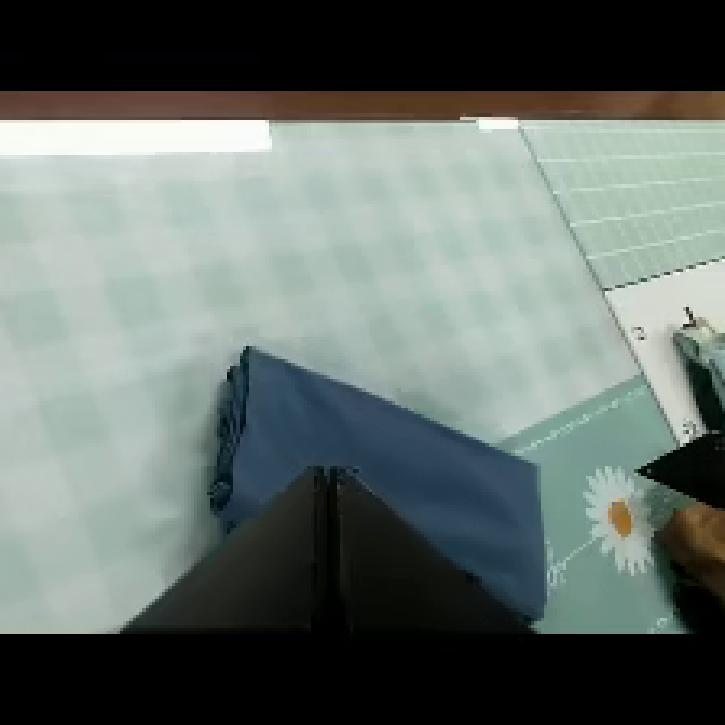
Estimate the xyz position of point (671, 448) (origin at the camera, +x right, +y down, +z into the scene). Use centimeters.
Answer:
(40.0, 8.8, 93.1)

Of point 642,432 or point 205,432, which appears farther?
point 642,432

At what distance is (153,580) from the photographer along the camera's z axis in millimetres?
512

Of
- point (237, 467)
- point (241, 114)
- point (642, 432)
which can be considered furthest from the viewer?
point (642, 432)

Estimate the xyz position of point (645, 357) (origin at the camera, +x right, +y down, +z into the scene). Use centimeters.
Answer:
(38.4, -2.2, 97.1)

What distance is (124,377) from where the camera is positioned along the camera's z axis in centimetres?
54.7

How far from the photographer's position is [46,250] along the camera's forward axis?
543 mm

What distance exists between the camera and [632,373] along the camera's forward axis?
940mm

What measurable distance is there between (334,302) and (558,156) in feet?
1.610

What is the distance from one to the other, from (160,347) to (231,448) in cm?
9.2

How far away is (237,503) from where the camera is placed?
0.541m

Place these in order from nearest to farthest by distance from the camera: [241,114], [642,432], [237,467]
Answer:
[237,467], [241,114], [642,432]

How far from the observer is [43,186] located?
560mm

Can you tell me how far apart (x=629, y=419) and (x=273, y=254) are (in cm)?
48.2

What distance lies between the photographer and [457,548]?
0.633 meters

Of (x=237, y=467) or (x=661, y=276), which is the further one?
(x=661, y=276)

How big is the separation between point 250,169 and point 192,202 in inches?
3.02

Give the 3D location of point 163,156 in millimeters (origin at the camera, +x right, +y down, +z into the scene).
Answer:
(-142, -178, 634)

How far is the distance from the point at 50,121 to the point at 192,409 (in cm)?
24.2

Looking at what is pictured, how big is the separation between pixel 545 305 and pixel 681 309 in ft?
0.999

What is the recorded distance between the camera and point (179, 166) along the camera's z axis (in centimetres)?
64.0

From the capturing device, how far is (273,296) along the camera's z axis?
651mm

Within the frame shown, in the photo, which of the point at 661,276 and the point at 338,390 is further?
the point at 661,276
